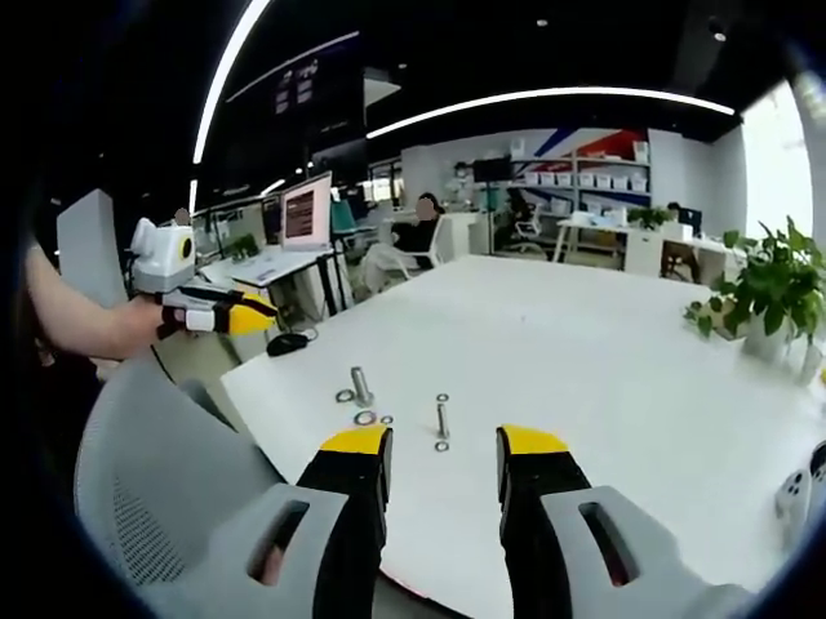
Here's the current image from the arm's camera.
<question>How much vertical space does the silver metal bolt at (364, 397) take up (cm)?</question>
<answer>6.1</answer>
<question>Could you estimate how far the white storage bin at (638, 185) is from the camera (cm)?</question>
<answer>342.5</answer>
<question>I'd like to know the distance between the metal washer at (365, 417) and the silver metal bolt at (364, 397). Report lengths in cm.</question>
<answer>3.3</answer>
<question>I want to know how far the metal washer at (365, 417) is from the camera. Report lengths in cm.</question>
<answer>38.8</answer>
